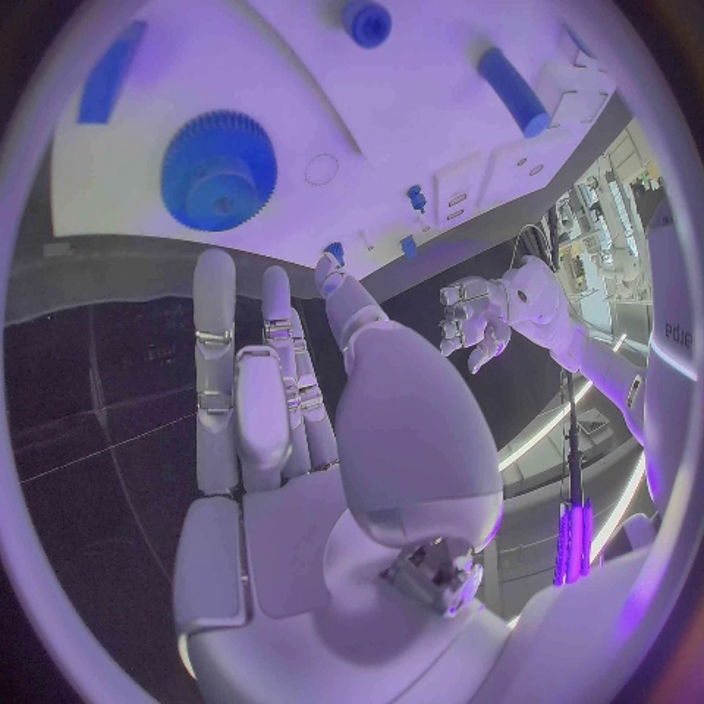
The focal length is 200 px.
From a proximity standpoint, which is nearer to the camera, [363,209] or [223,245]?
[223,245]

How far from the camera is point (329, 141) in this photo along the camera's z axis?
90 millimetres

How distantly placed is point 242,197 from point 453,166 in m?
0.173

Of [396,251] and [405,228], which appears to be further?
[396,251]

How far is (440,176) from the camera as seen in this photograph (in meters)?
0.141

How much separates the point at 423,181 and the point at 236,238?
0.552 feet

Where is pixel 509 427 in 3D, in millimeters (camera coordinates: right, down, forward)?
(1136, 422, 1047)

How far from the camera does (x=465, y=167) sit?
0.423 feet

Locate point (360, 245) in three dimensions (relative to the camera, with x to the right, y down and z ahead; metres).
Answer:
(0.019, -0.109, 0.239)

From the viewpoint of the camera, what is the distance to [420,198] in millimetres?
157

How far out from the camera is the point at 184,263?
127mm

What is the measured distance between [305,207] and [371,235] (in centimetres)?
11.0

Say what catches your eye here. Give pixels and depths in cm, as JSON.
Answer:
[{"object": "wheel", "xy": [217, 169], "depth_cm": 6.1}]

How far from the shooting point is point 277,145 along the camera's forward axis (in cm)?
8.1

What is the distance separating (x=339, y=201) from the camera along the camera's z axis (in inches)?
5.79

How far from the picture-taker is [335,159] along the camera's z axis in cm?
10.4

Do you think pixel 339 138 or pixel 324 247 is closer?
pixel 339 138

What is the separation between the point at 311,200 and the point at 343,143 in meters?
0.047
